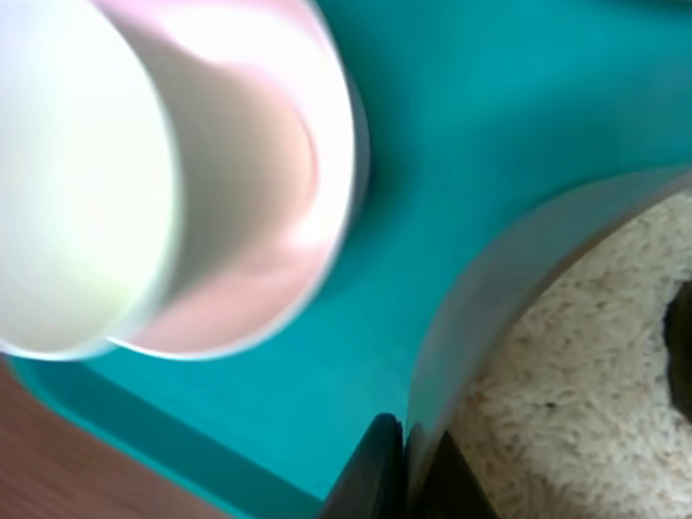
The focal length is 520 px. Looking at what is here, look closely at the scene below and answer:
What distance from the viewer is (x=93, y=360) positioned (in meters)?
0.234

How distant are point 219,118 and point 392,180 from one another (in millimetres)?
76

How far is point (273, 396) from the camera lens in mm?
207

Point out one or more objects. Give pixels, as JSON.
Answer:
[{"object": "grey-green bowl", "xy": [540, 272]}]

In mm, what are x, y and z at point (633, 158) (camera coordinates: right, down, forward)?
(86, -30, 146)

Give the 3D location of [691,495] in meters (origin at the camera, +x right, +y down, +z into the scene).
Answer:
(0.092, 0.063, 0.129)

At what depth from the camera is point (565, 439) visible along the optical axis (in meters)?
0.129

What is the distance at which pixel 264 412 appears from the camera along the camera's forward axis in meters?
0.211

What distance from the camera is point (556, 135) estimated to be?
0.500 ft

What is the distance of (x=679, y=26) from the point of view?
0.442ft

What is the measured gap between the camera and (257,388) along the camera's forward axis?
20.9 cm

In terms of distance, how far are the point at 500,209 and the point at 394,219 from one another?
0.117ft

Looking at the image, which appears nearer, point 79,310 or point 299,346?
point 79,310

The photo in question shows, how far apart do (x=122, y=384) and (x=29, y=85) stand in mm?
158

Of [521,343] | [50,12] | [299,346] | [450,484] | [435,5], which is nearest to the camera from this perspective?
[450,484]

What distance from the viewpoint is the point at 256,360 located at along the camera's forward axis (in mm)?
207

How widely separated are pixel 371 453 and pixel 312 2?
0.484ft

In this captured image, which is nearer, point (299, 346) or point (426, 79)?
point (426, 79)
